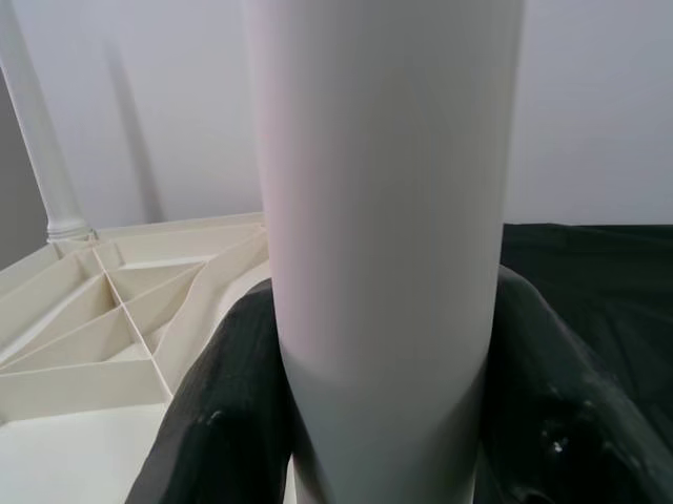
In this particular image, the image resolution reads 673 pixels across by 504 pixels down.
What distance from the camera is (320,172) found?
0.177 feet

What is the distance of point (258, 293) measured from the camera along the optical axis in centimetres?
7.1

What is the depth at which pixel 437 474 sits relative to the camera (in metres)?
0.064

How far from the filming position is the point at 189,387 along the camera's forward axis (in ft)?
0.190

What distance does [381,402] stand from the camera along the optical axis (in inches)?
2.31

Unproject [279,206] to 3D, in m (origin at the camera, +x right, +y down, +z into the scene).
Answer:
(-0.008, -0.005, 0.057)

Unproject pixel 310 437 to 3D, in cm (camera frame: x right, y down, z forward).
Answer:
(-0.4, 2.9, 6.4)

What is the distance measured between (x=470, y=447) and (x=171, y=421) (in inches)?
1.77

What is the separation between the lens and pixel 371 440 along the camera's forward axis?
0.061 m

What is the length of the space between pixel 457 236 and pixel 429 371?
19 millimetres

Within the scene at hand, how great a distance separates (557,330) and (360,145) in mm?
37

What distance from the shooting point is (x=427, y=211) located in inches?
2.10

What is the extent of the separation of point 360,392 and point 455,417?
0.015 metres

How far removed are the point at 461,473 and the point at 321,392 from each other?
2.7 cm

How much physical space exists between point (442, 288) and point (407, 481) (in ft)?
0.102

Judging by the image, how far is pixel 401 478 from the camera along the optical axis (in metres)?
0.063

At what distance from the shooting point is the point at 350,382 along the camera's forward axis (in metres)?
0.058

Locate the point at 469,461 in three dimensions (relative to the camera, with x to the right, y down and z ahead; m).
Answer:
(0.021, 0.034, 0.067)
